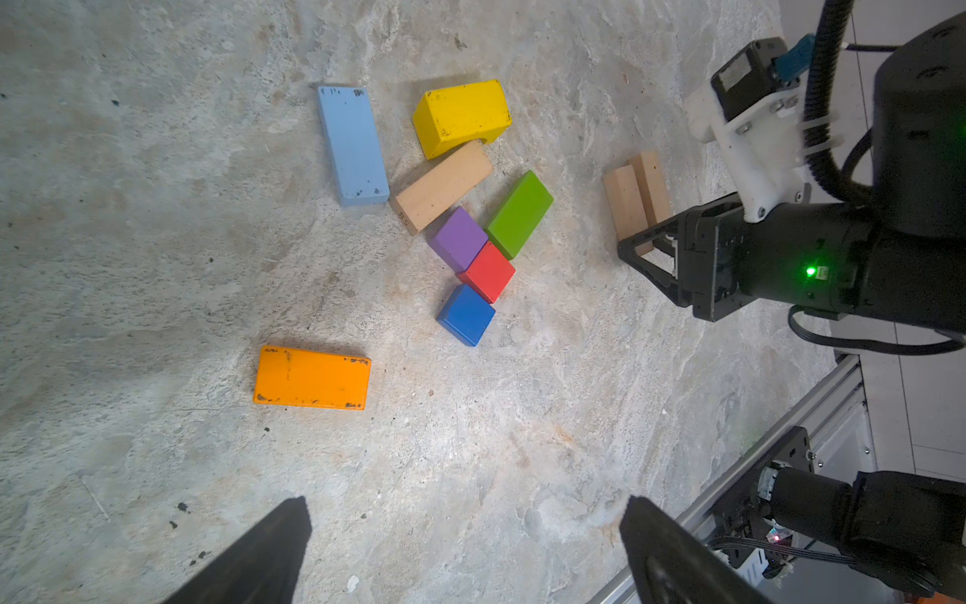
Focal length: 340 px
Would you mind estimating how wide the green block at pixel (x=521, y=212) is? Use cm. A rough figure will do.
3
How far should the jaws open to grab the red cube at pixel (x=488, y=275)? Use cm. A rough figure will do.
3
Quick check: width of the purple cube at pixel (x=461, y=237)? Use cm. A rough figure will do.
3
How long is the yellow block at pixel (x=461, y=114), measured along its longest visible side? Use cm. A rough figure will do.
6
